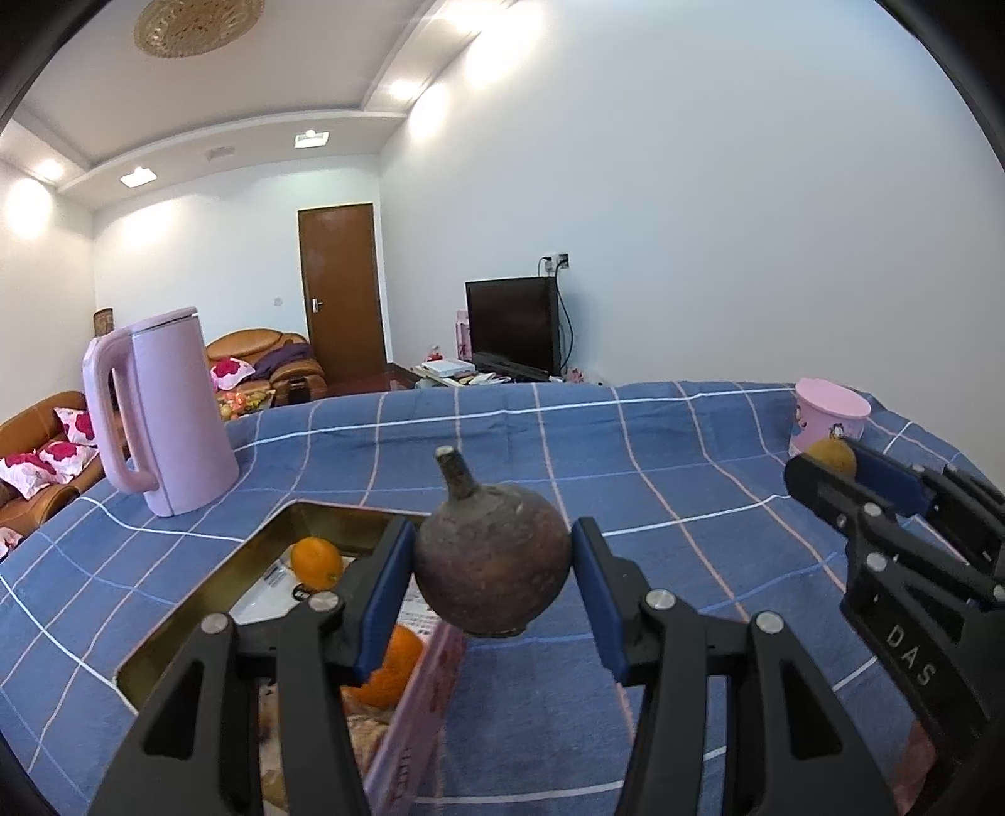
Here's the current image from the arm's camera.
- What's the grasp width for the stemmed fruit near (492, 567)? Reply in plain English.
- That'd be about 4.4 centimeters.
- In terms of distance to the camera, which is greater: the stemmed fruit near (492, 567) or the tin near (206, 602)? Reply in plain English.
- The tin is farther.
